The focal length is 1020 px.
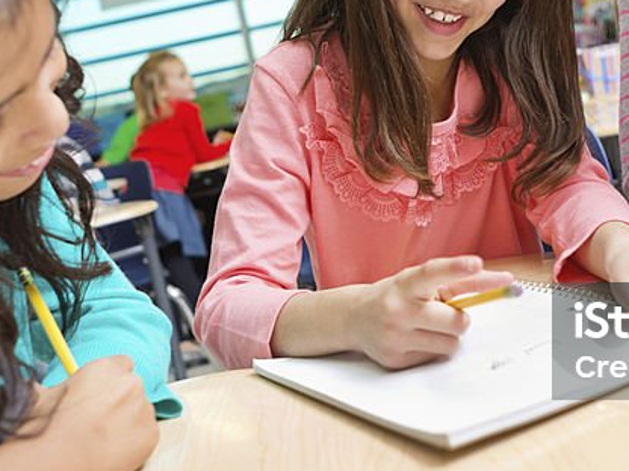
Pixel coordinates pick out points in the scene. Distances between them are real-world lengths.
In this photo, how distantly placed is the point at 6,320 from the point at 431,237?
2.22 ft

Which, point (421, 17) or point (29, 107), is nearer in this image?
point (29, 107)

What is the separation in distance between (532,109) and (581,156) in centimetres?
8

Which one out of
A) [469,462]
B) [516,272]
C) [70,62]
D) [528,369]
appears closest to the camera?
[469,462]

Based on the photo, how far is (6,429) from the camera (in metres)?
0.66

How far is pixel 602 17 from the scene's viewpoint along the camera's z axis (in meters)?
4.28

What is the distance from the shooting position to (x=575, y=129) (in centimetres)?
122

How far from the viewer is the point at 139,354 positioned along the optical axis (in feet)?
2.77

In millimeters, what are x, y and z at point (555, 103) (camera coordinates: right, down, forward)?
(295, -162, 1214)

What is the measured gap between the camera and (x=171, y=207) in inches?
162

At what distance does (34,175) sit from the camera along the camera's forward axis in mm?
728

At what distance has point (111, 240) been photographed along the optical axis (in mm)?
3795

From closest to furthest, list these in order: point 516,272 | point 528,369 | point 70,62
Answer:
point 528,369 < point 70,62 < point 516,272

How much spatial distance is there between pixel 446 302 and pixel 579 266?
0.95 feet

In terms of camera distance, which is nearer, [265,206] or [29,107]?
[29,107]

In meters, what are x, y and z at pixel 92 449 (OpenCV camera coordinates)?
(-0.13, 0.13, 0.65)

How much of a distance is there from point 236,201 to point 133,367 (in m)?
0.38

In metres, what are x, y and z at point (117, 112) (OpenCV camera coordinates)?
(-1.53, -0.97, 8.07)

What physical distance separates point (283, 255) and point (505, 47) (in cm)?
39

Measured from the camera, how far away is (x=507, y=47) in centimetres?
122

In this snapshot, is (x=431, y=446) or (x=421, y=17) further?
(x=421, y=17)

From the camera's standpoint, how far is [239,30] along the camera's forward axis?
26.9 feet

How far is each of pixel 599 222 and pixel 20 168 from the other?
0.57 m
